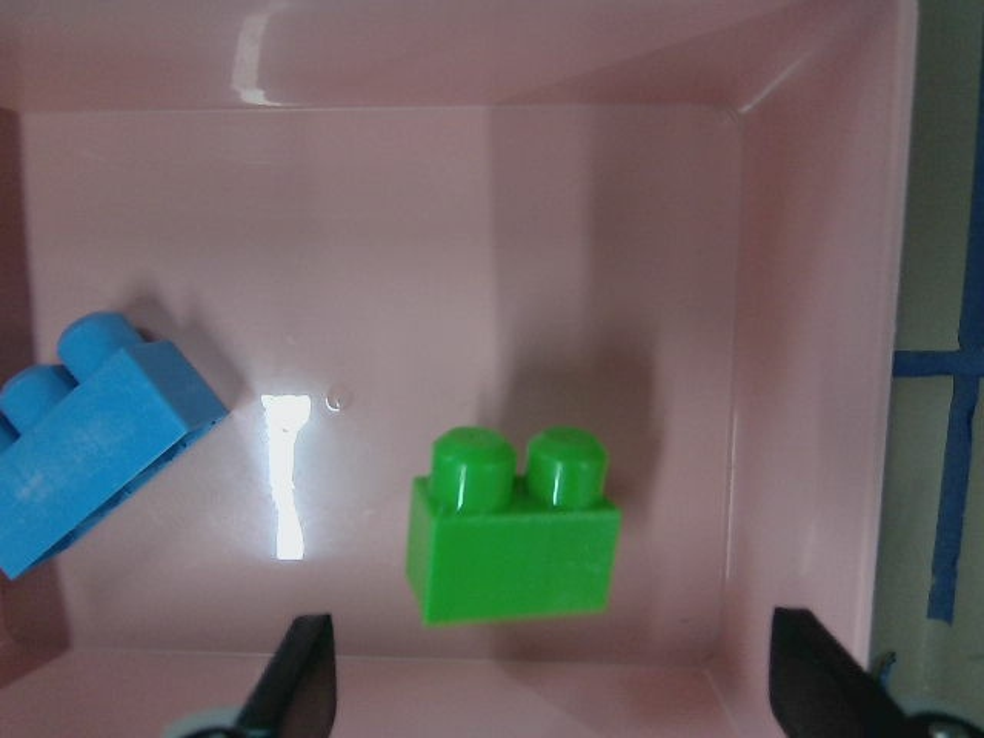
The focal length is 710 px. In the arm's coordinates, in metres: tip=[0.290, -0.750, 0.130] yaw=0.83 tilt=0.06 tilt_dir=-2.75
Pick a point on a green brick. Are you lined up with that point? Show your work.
Green brick: at (503, 546)
Spot straight below the gripper: (547, 562)
Gap right in the picture: about -0.012 m
Gap up in the picture: about 0.006 m
Picture right, in the arm's axes = (cos(yaw), sin(yaw)) = (cos(0.83), sin(0.83)) = (0.675, 0.738)
Picture up, in the arm's axes = (-sin(yaw), cos(yaw)) = (-0.738, 0.675)
Move = gap right * picture right + gap up * picture up = -0.012 * (0.675, 0.738) + 0.006 * (-0.738, 0.675) = (-0.013, -0.005) m
Target = tip + move = (0.290, -0.750) + (-0.013, -0.005) = (0.277, -0.755) m
Length of the move = sqrt((-0.013)^2 + (-0.005)^2) = 0.014 m
Lined up (within 0.02 m)? 0.014 < 0.02, so yes
